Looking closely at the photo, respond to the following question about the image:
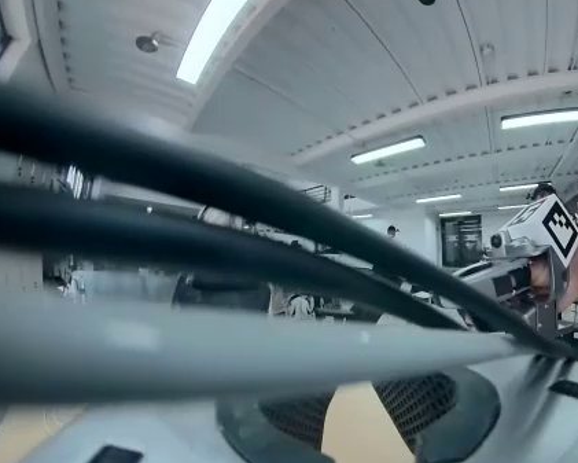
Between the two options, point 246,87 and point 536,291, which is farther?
point 246,87

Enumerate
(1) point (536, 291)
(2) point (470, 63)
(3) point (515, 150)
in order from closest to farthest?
(1) point (536, 291)
(2) point (470, 63)
(3) point (515, 150)

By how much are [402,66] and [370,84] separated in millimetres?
421

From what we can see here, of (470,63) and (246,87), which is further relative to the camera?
(246,87)

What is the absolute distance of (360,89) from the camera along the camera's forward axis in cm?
195.9

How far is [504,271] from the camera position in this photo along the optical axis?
0.130 meters

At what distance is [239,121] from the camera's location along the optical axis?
2899mm

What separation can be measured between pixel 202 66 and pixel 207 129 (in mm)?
1741

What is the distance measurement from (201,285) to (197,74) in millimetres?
1720

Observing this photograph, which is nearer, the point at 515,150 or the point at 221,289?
the point at 221,289

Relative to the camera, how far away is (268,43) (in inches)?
60.87

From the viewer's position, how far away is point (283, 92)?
221.3 centimetres

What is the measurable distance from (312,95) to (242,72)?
0.829 metres

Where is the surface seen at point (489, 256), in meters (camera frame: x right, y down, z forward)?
(0.249, 0.035, 0.183)

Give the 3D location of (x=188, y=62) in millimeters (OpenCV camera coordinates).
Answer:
(-910, -1347, 1436)

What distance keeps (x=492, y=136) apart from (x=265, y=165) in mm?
3907

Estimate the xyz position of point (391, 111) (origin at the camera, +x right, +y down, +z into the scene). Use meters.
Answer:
(1.233, -1.553, 2.188)

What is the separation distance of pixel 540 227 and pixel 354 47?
2128mm

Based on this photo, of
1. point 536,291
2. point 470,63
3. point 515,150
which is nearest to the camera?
point 536,291

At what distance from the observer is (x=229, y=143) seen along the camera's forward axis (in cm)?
339.6

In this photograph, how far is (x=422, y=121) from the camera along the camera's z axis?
201.5 cm

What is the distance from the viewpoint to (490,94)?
1.243m

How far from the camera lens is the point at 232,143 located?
11.225 feet
